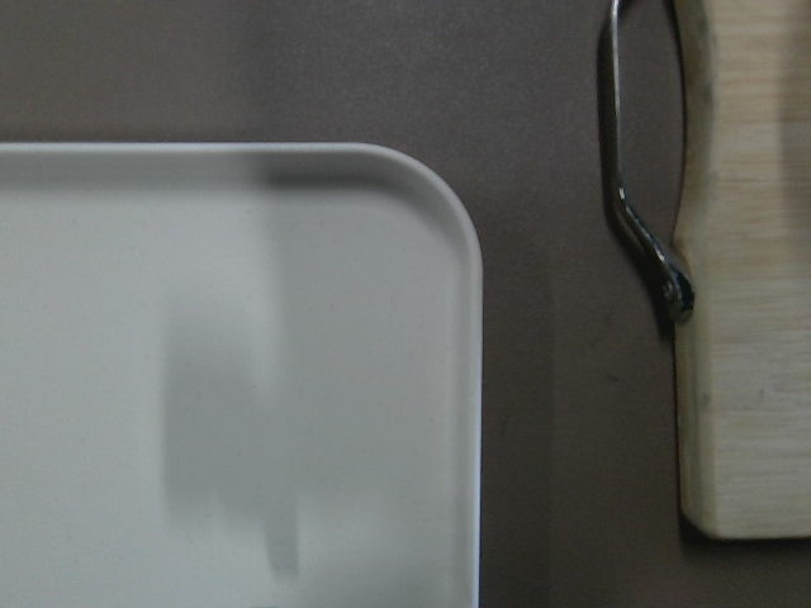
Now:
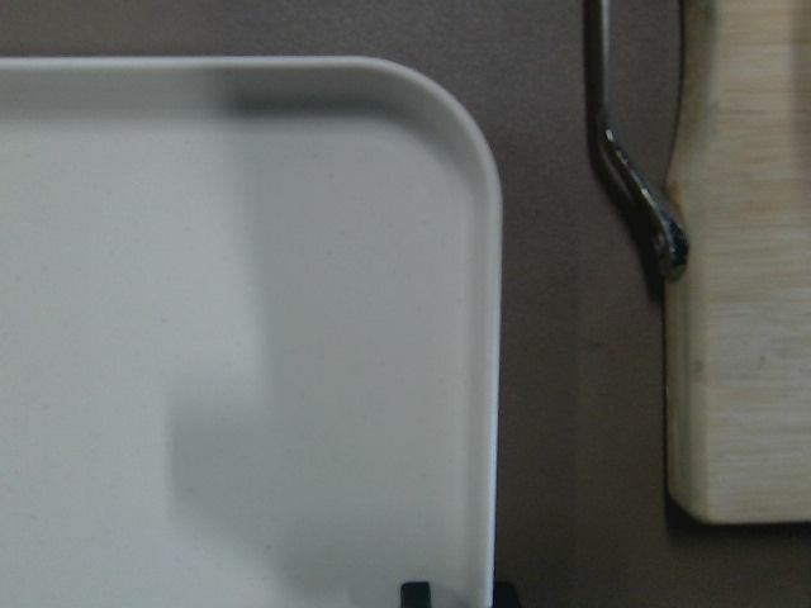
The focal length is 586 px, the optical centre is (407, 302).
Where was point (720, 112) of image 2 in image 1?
[719, 179]
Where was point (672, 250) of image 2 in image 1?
[680, 297]
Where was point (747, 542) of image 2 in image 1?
[753, 557]
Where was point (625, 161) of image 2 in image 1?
[636, 219]
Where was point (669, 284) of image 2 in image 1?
[678, 326]
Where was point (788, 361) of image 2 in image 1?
[784, 394]
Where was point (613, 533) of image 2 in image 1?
[633, 549]
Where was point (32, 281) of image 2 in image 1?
[117, 326]
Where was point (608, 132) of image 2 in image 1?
[621, 191]
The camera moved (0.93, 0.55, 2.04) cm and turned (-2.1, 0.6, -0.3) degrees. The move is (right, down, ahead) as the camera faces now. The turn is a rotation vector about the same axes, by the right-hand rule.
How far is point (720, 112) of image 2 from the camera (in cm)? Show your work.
In image 1: (719, 179)
Lens distortion: small
Corrected for the turn = (719, 179) rotated by (2.1, -0.6, 0.3) degrees = (714, 159)
Shift in y = 159 - 112 = 47 px
Pixels from centre = 159 - 302 = -143 px
Depth = (focal length · move down - pixels from centre · move ahead) / shift = (586 · 0.55 - (-143) · 2.04) / 47 = (322.3 - (-291.72)) / 47 = 614.02 / 47 = 13.1 cm
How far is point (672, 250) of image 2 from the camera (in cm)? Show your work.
In image 1: (680, 297)
Lens distortion: small
Corrected for the turn = (680, 297) rotated by (2.1, -0.6, 0.3) degrees = (673, 277)
Shift in y = 277 - 250 = 27 px
Pixels from centre = 277 - 302 = -25 px
Depth = (focal length · move down - pixels from centre · move ahead) / shift = (586 · 0.55 - (-25) · 2.04) / 27 = (322.3 - (-51)) / 27 = 373.3 / 27 = 13.8 cm
